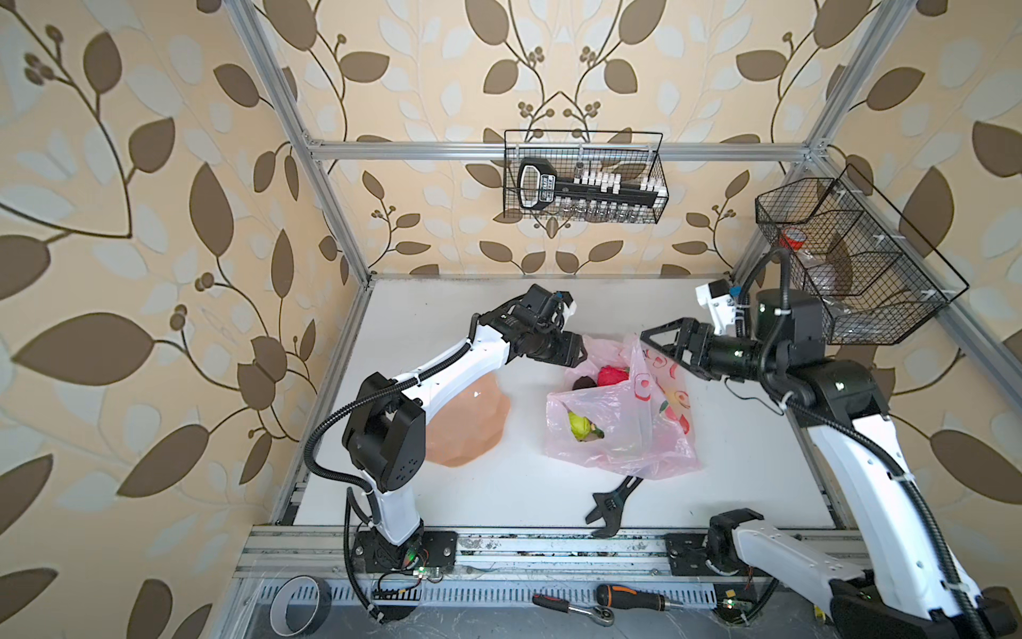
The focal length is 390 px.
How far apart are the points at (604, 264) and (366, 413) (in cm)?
91.1
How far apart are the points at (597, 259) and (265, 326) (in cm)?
88.6
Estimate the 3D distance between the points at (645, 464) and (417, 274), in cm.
86.2
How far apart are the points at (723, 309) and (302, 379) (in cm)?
94.0
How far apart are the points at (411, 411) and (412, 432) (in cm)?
2.5
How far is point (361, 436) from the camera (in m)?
0.494
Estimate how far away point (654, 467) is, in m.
0.831
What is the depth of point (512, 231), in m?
1.131
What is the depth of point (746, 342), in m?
0.539
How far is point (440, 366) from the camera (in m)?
0.518
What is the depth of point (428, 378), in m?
0.506
